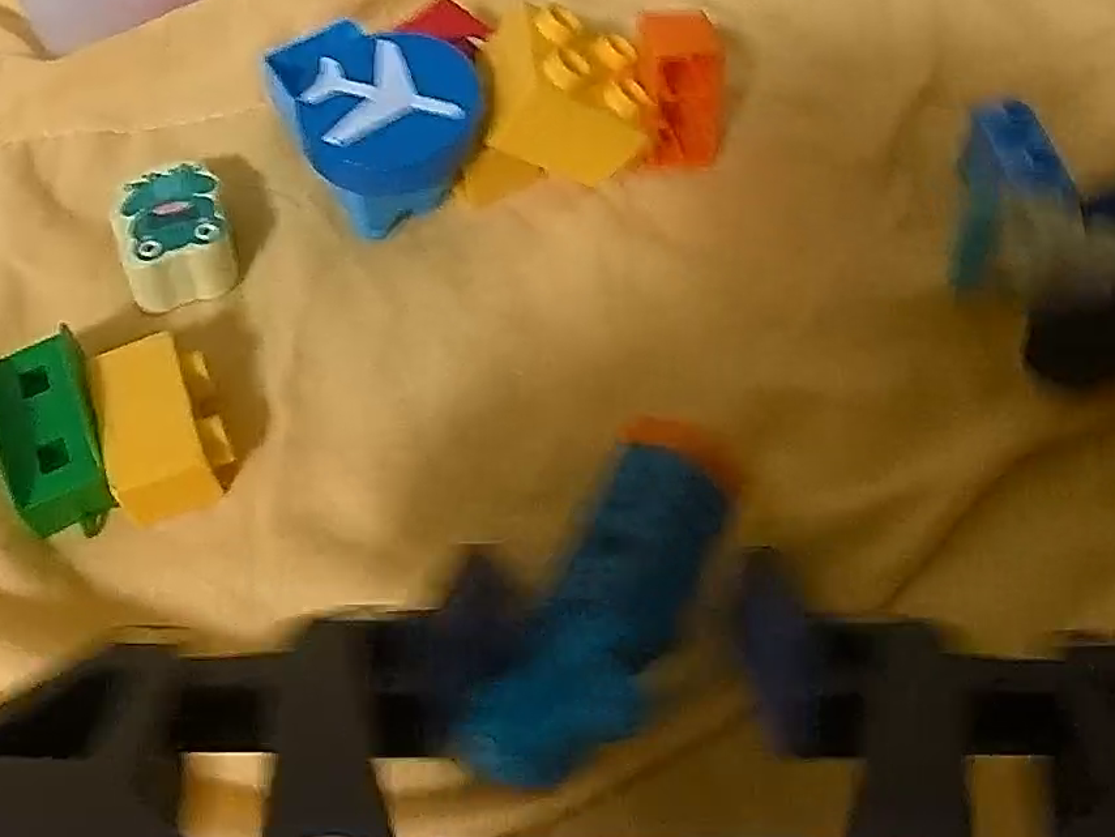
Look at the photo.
> Which of the blue airplane block located at (381, 118) or the green block located at (34, 427) would a wiper moving upward from the image's bottom border reach sooner?
the green block
> In image coordinates where x increases rightward, what sign, positive or negative, does the horizontal displacement from the blue airplane block located at (381, 118) to the orange block located at (680, 80) have?
positive
> If the blue airplane block located at (381, 118) were nudged slightly rightward in the image, would it get farther sideways from the green block located at (34, 427)?
yes
> Drawing a vertical line through the orange block located at (680, 80), how many of the small yellow block located at (167, 427) and the orange block located at (680, 80) lie strictly to its left in the picture: one or none?
one
> Scanning upward from the bottom edge of the image, which of the small yellow block located at (167, 427) or the blue airplane block located at (381, 118) do you hit first?
the small yellow block
